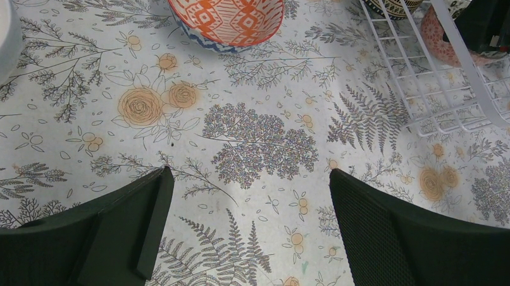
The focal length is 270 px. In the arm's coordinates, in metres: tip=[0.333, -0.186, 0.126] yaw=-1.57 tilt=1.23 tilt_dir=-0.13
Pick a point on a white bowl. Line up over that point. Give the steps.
White bowl: at (2, 36)
Going straight down, the gripper lands at: (206, 195)
Error right in the image ≈ -0.151 m
Error up in the image ≈ 0.087 m
Image right, in the arm's axes = (cos(yaw), sin(yaw)) = (cos(-1.57), sin(-1.57)) = (0.001, -1.000)
Image up, in the arm's axes = (-sin(yaw), cos(yaw)) = (1.000, 0.001)
Move = error right * image right + error up * image up = -0.151 * (0.001, -1.000) + 0.087 * (1.000, 0.001) = (0.087, 0.151) m
Target = tip + move = (0.333, -0.186) + (0.087, 0.151) = (0.420, -0.035) m
Length of the move = sqrt(0.087^2 + 0.151^2) = 0.174 m
Lined up to begin with (within 0.02 m)? 0.174 >= 0.02, so no
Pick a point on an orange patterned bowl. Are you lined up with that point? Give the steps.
Orange patterned bowl: at (228, 14)
Going straight down, the gripper lands at: (206, 195)
Error right in the image ≈ 0.010 m
Error up in the image ≈ 0.201 m
Image right, in the arm's axes = (cos(yaw), sin(yaw)) = (cos(-1.57), sin(-1.57)) = (0.001, -1.000)
Image up, in the arm's axes = (-sin(yaw), cos(yaw)) = (1.000, 0.001)
Move = error right * image right + error up * image up = 0.010 * (0.001, -1.000) + 0.201 * (1.000, 0.001) = (0.201, -0.010) m
Target = tip + move = (0.333, -0.186) + (0.201, -0.010) = (0.534, -0.196) m
Length of the move = sqrt(0.201^2 + (-0.010)^2) = 0.201 m
Lined up (within 0.02 m)? 0.201 >= 0.02, so no
